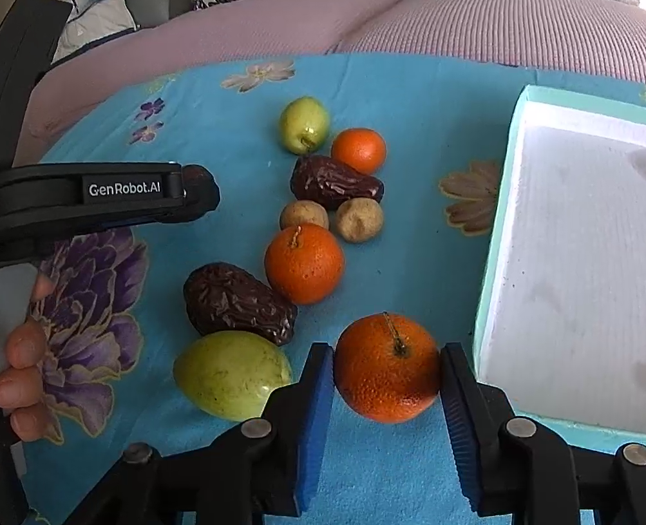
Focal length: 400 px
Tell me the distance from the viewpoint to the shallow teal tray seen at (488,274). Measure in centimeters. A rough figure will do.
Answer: 15
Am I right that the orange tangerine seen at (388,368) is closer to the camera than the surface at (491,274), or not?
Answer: Yes.
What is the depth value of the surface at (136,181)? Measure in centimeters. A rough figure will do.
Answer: 13
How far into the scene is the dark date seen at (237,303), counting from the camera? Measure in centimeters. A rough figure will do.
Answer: 18
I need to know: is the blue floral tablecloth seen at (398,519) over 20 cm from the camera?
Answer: No.
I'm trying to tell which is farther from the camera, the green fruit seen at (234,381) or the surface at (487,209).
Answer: surface at (487,209)
